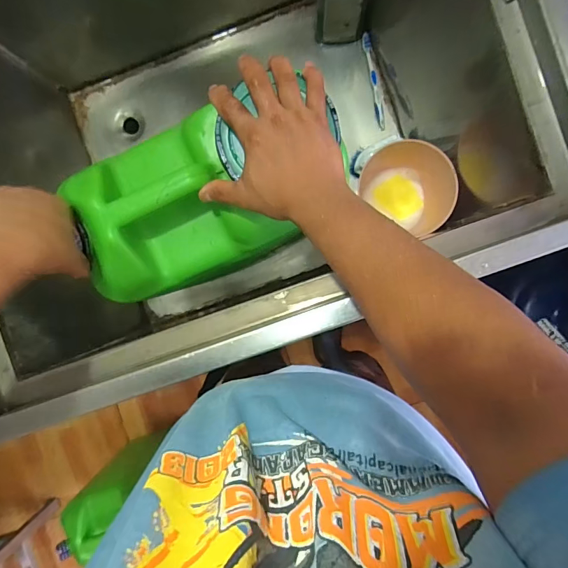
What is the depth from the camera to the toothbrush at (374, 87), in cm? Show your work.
Opposite edges: (365, 33), (384, 130)
Physical span parallel to the image plane ≈ 19.4 cm
Apparent span = √((384 − 365)² + (130 − 33)²) = 99 px
Focal length ≈ 390 px
Distance = focal length × physical span / apparent span = 390 × 19.4 / 99 = 76.4 cm
